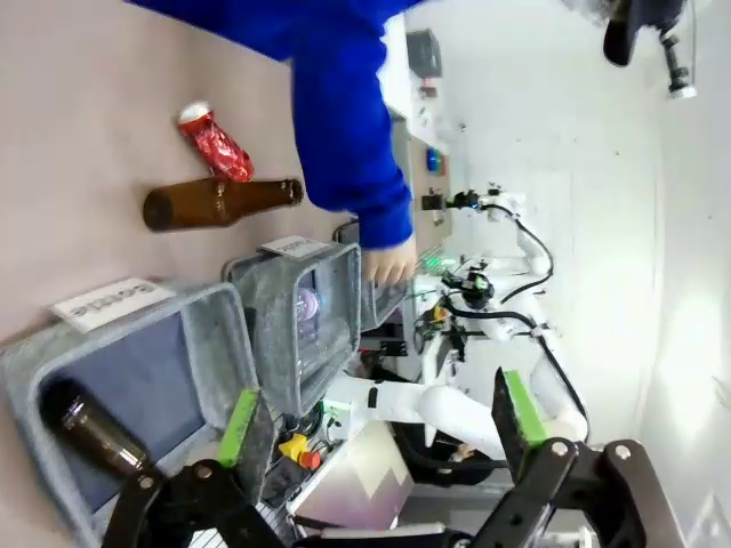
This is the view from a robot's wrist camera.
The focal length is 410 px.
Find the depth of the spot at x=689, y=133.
2.14 m, roughly.

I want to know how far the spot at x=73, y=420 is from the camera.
About 0.28 m.

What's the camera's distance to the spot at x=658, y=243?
It's 2.90 m away.

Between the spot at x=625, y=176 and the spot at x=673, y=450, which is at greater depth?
That would be the spot at x=625, y=176.

